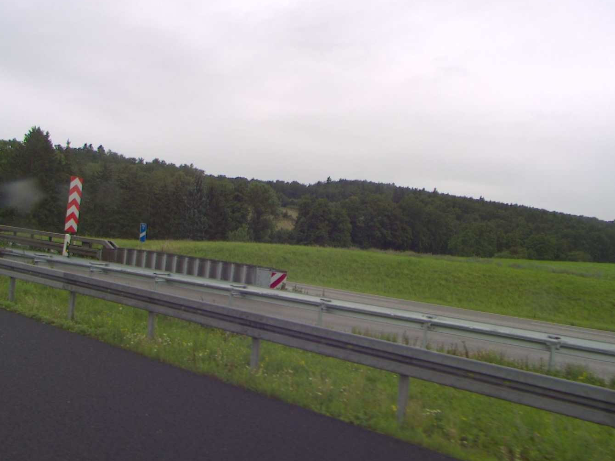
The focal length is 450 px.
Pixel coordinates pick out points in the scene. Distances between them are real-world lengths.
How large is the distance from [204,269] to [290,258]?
19.1 m

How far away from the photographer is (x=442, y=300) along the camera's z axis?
90.5ft

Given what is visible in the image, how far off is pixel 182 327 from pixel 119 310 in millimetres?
1241

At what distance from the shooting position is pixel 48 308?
8.26 m

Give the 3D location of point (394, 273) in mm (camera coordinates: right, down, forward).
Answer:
(6141, 2930, 32114)

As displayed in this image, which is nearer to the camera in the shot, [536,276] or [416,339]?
[416,339]

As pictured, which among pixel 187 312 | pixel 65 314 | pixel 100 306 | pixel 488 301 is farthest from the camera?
pixel 488 301

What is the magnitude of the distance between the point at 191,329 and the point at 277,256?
2750 centimetres

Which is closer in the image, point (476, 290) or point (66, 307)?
point (66, 307)

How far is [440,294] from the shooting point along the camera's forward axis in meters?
28.5

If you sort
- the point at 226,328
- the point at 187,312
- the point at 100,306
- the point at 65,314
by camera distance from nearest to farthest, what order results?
the point at 226,328 → the point at 187,312 → the point at 65,314 → the point at 100,306

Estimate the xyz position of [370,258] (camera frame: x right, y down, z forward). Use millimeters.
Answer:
(4827, 2110, 35091)

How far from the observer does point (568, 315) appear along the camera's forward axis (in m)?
25.6

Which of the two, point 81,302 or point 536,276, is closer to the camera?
point 81,302

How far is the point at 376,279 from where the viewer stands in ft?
103

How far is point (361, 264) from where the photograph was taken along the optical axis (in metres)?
33.7

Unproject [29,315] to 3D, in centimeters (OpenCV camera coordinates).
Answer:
(-484, 142, 765)

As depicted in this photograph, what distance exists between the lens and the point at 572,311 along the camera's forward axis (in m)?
25.9

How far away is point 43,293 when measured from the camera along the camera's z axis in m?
9.72

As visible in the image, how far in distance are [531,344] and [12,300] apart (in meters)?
9.67

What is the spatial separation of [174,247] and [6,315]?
33.0m

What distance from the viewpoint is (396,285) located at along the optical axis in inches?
1192

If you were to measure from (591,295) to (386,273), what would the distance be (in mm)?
12394
